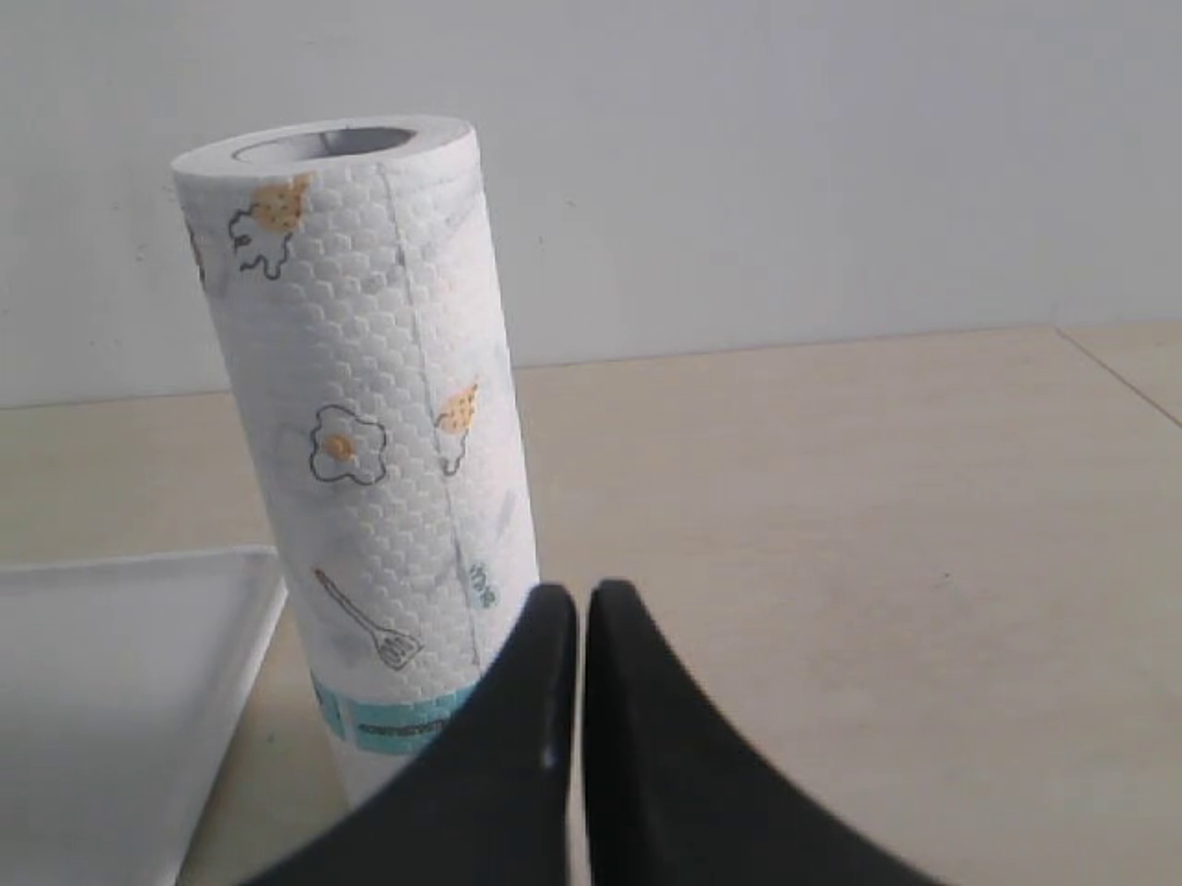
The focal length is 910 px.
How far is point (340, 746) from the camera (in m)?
0.303
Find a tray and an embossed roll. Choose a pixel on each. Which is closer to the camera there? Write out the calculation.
Tray: at (130, 656), depth ~ 43.6 cm
Embossed roll: at (342, 239), depth ~ 22.2 cm
Compare the depths: 22.2 < 43.6
Closer: embossed roll
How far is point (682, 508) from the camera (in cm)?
51.8
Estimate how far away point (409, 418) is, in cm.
24.6
